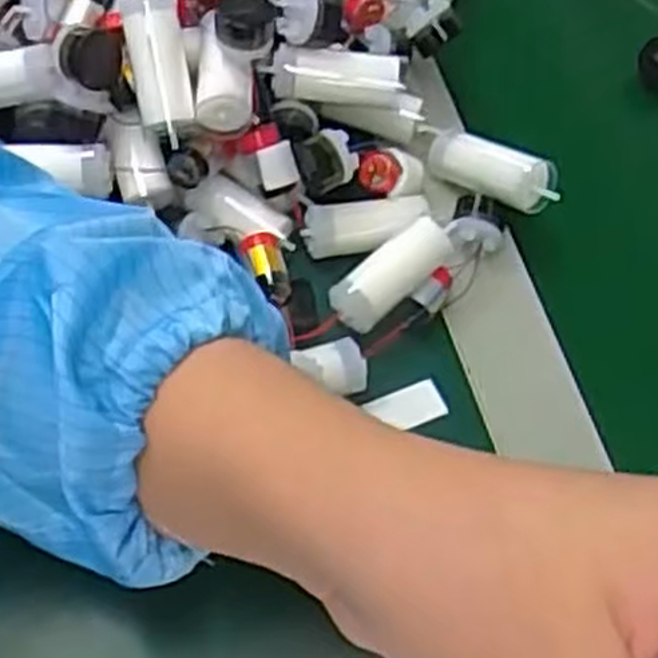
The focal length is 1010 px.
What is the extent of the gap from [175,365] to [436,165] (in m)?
0.204

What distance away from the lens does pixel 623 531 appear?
0.222 meters

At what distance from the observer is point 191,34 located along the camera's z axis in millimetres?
410

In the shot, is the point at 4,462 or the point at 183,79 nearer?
the point at 4,462

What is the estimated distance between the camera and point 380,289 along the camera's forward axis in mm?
376

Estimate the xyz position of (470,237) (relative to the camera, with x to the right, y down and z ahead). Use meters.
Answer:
(0.056, -0.036, 0.405)

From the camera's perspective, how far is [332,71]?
0.397 metres

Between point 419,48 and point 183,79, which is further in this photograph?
point 419,48

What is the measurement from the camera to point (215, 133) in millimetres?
375

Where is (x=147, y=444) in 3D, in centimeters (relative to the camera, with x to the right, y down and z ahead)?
(-4.6, 2.9, 25.4)

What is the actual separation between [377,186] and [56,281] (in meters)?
0.192

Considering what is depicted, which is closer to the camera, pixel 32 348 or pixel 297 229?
pixel 32 348

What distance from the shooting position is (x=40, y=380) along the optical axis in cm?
26.3

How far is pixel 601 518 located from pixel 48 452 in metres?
0.142

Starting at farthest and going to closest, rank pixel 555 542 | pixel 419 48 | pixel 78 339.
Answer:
pixel 419 48 > pixel 78 339 > pixel 555 542

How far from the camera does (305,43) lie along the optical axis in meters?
0.386

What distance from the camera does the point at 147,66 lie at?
379 millimetres

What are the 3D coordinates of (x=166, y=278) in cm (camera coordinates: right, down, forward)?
(-4.2, -1.3, 26.4)

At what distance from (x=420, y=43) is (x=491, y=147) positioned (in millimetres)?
54

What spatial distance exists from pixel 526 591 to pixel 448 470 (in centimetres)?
3.3

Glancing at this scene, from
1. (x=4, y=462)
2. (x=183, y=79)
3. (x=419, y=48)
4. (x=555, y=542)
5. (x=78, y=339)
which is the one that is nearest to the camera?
(x=555, y=542)

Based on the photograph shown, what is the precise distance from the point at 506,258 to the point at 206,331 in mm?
189

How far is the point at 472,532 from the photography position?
0.727 feet
